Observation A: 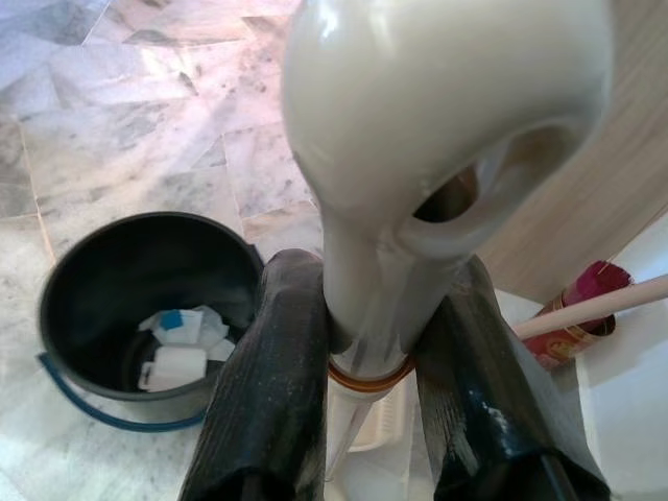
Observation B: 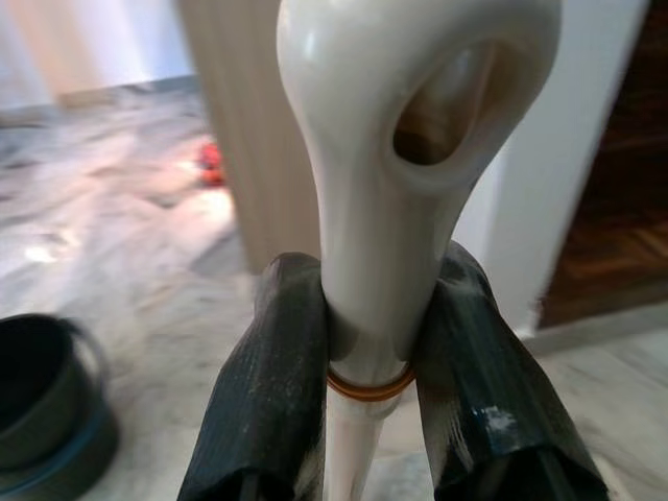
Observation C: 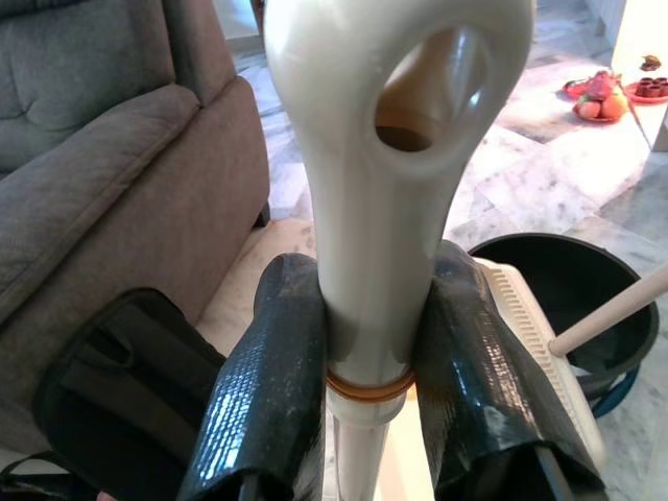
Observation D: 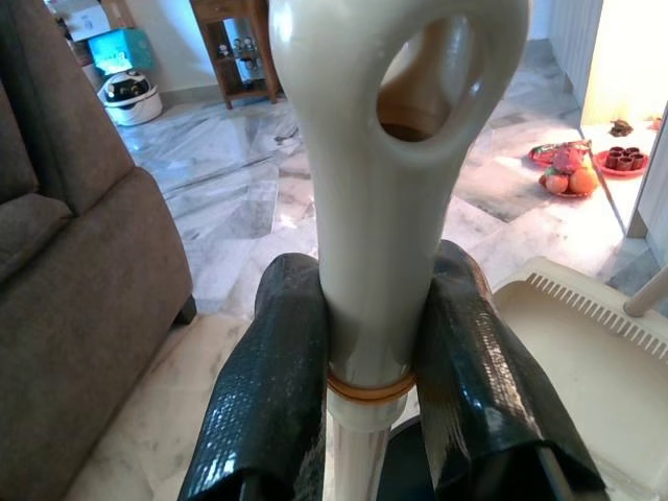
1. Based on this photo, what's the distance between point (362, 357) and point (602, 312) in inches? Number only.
20.2
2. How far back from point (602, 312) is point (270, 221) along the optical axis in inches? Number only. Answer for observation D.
39.4
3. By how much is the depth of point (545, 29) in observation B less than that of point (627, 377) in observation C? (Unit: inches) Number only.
21.7
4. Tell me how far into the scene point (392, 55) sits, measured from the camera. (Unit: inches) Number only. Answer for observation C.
3.1
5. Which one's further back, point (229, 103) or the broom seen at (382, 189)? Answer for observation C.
point (229, 103)
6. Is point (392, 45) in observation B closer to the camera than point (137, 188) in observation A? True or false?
true
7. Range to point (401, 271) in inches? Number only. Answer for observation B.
2.6
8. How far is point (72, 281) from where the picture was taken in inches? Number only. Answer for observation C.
25.8
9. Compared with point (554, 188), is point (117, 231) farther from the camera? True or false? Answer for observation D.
false
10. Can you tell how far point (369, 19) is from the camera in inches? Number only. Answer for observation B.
2.6
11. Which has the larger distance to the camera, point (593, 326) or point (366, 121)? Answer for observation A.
point (593, 326)
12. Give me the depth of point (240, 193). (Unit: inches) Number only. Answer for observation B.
42.3
